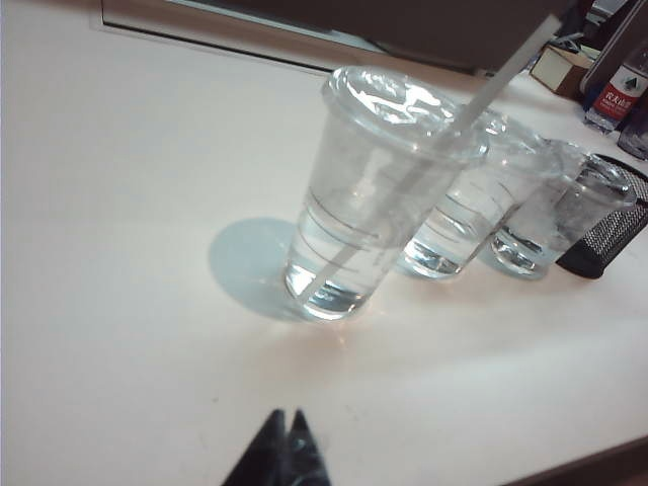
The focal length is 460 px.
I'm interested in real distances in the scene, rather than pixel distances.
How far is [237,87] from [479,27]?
0.542m

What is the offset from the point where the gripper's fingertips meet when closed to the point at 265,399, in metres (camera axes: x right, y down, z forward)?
(-0.028, 0.048, 0.160)

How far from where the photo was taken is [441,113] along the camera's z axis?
0.255m

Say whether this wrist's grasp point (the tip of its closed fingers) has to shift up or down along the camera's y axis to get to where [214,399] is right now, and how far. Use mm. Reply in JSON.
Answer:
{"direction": "down", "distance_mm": 45}

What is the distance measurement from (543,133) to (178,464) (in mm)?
806

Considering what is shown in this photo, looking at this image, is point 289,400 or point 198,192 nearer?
point 289,400

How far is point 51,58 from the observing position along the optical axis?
444mm

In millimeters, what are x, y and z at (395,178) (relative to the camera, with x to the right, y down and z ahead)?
(32, -34, 237)

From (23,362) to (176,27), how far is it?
0.511 meters

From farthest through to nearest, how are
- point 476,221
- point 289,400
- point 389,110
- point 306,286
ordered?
point 476,221 > point 306,286 > point 289,400 > point 389,110

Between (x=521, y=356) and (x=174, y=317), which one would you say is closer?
(x=174, y=317)

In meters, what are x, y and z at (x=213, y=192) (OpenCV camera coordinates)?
(-0.097, -0.042, 0.375)

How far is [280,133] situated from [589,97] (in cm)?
87.7

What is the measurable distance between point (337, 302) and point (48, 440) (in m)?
0.173

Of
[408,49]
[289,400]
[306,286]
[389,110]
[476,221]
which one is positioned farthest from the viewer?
[408,49]

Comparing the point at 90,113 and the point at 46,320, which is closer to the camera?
the point at 46,320

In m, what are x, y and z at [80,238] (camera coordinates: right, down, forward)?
(-0.161, -0.004, 0.294)

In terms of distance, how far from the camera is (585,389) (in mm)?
352

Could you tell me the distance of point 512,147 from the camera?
334 mm

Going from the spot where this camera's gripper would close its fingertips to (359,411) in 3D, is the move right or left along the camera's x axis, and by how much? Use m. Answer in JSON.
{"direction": "right", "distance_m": 0.025}

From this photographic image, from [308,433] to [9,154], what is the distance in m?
0.285

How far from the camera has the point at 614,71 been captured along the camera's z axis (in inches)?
39.38

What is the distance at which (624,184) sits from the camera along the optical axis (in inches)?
15.84

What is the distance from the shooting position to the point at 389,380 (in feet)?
0.967

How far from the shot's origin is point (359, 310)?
333mm

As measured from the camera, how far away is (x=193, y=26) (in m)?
0.623

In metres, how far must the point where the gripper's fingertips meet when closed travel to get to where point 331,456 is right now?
0.167
